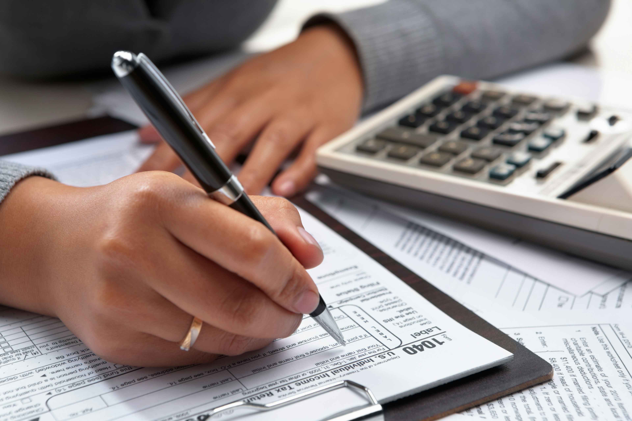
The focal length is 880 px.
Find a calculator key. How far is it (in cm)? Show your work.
Location: (406, 137)
Edges: (378, 132), (435, 141)
Apparent size = sqrt((435 - 378)**2 + (141 - 132)**2) = 58 px
Physical size ~ 3.1 cm
Distance from the camera = focal length * physical size / apparent size = 880 * 3.1 / 58 = 47.0 cm
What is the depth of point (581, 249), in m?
0.405
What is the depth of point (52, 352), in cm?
34.4
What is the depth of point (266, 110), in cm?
53.6
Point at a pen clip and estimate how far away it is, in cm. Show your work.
Location: (172, 93)
Edges: (139, 54), (214, 148)
Apparent size = sqrt((214 - 139)**2 + (148 - 54)**2) = 120 px
Physical size ~ 4.0 cm
Distance from the camera = focal length * physical size / apparent size = 880 * 4.0 / 120 = 29.3 cm
